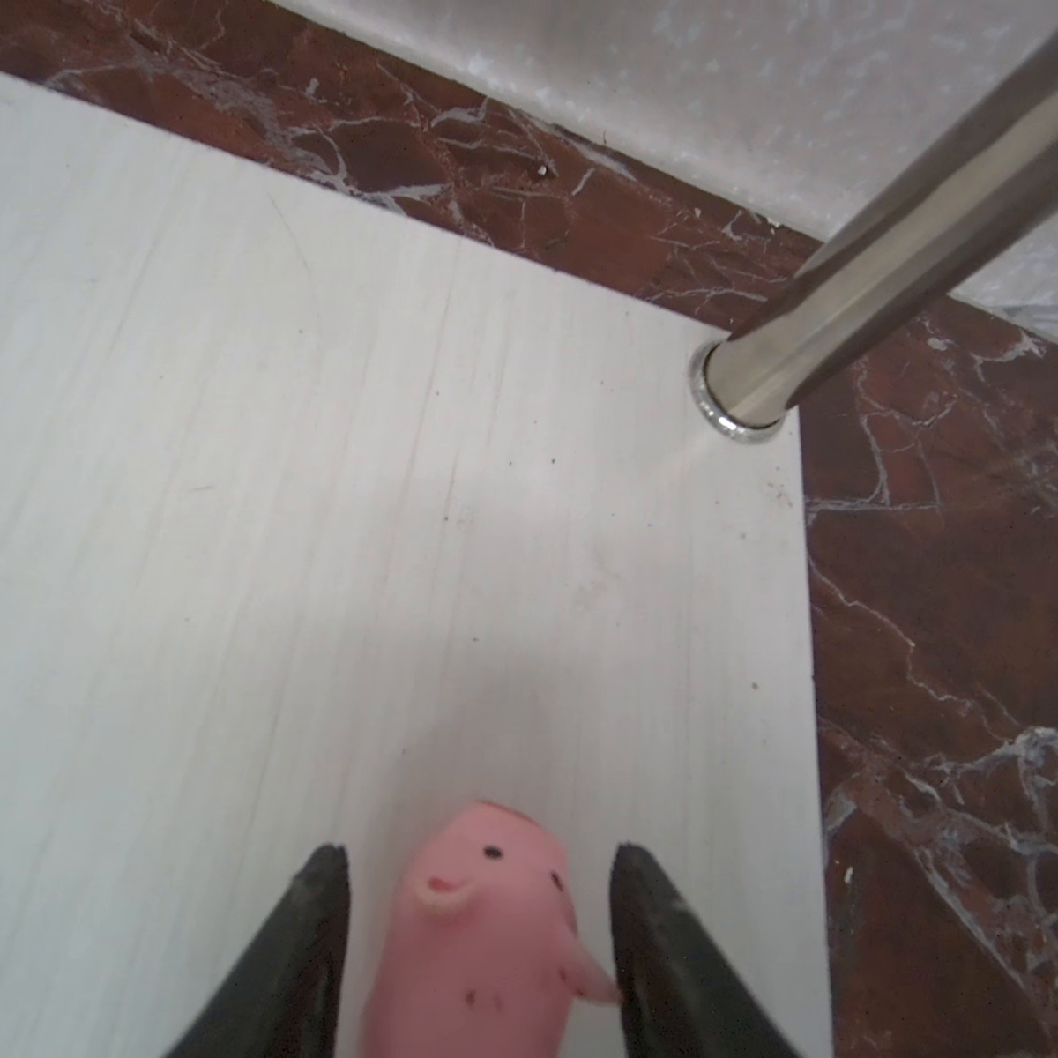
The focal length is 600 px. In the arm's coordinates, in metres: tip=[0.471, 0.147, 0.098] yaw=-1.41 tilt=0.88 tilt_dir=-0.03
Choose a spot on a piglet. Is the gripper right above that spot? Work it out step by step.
Piglet: pixel (486, 972)
Going straight down, the gripper lands at: (443, 863)
Offset right in the picture ≈ -0.001 m
Offset up in the picture ≈ -0.009 m
Picture right, in the arm's axes = (cos(yaw), sin(yaw)) = (cos(-1.41), sin(-1.41)) = (0.160, -0.987)
Picture up, in the arm's axes = (-sin(yaw), cos(yaw)) = (0.987, 0.160)
Move = offset right × picture right + offset up × picture up = -0.001 × (0.160, -0.987) + (-0.009) × (0.987, 0.160) = (-0.009, 0.000) m
New position = tip + move = (0.471, 0.147) + (-0.009, 0.000) = (0.462, 0.147) m
Distance to move = √((-0.009)² + 0.000²) = 0.009 m
Lined up (within 0.02 m)? 0.009 < 0.02, so yes
